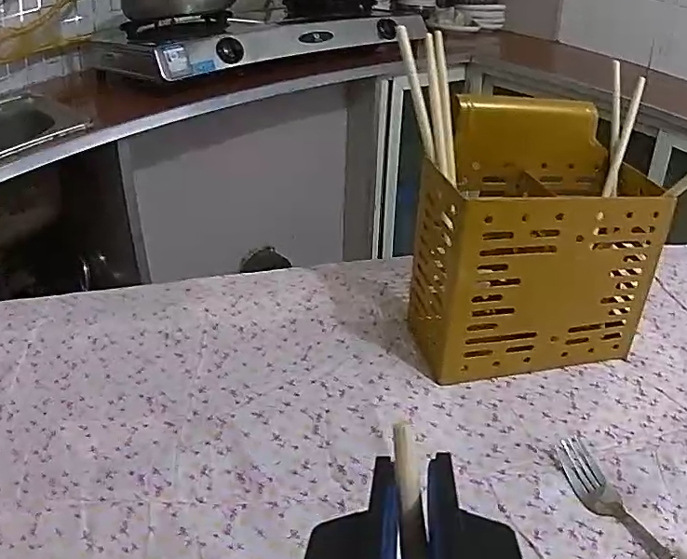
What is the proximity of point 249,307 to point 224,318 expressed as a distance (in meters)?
0.020

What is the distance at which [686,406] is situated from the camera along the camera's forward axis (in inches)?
13.17

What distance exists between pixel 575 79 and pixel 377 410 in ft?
3.722

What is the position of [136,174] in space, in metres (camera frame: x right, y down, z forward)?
(-0.352, -0.181, 0.922)

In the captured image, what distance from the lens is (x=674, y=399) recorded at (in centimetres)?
34.2

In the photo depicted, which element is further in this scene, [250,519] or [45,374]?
[45,374]

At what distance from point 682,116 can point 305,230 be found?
0.878 metres

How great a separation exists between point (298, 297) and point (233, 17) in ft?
3.465

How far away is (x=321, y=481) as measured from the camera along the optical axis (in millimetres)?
291

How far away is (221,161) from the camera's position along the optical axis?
3.490 feet

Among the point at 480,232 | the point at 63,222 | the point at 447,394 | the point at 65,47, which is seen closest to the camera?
the point at 480,232

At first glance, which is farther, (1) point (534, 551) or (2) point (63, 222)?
(2) point (63, 222)

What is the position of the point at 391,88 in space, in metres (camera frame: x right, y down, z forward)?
(0.097, -0.423, 1.217)

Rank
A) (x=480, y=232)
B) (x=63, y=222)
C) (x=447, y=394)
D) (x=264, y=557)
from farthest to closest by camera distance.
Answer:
(x=63, y=222), (x=447, y=394), (x=480, y=232), (x=264, y=557)

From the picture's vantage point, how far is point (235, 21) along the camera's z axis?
3.759ft

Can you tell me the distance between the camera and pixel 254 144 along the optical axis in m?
1.108

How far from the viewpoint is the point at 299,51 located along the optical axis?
108.2cm

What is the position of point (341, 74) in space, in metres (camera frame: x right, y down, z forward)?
(-0.012, -0.409, 1.101)

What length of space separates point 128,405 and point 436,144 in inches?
9.77

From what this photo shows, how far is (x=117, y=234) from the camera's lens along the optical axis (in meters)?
0.960

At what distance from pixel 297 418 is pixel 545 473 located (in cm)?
14.5

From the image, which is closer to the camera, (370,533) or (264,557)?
(370,533)

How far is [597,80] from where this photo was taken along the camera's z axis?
1.205 meters
